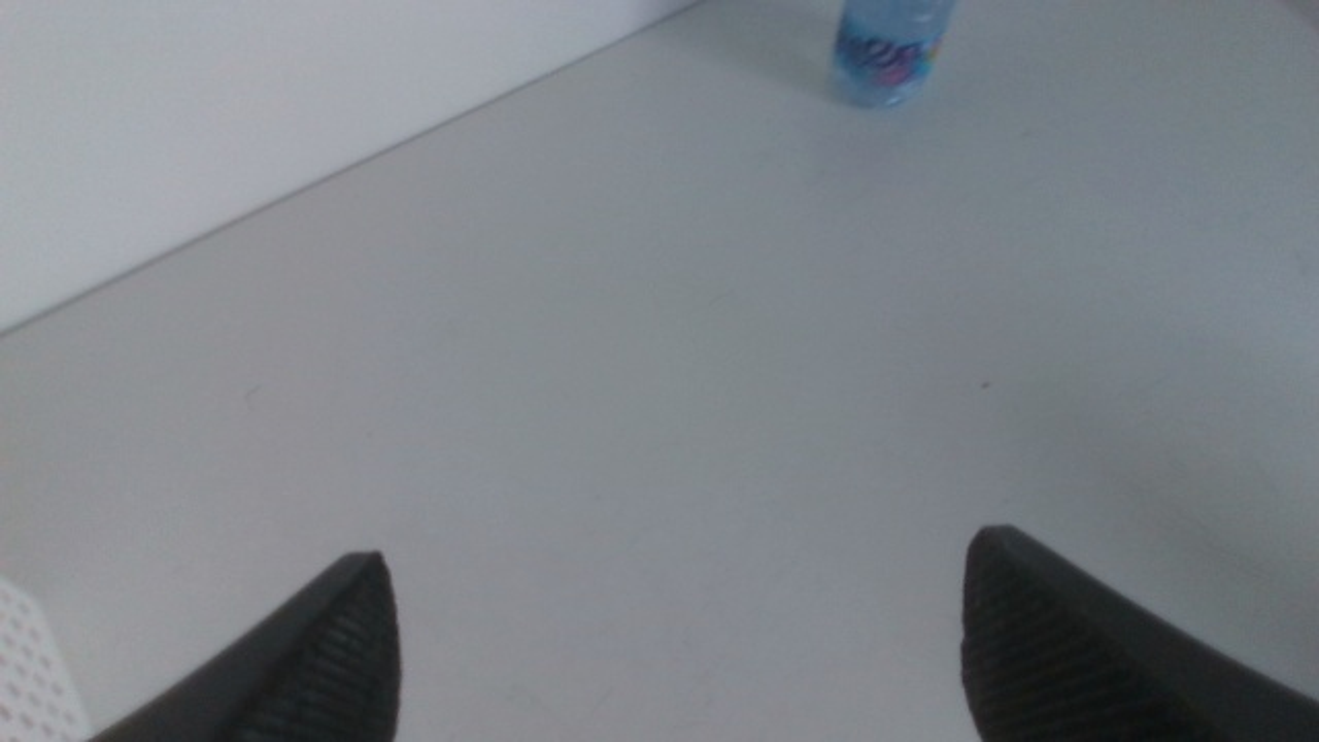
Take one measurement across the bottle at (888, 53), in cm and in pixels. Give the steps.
True span ≈ 6.2 cm
Endpoints: (835, 53), (934, 53)
Span in pixels = 934 − 835 = 99 px
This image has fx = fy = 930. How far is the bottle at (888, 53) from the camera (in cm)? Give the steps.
Depth = focal length × true span ÷ span in pixels = 930 × 6.2 ÷ 99 = 58.2 cm
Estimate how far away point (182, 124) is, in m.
0.498
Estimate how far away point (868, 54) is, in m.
0.571
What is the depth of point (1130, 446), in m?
0.497
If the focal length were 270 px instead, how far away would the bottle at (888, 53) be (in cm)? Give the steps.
Depth = focal length × true span ÷ span in pixels = 270 × 6.2 ÷ 99 = 16.9 cm
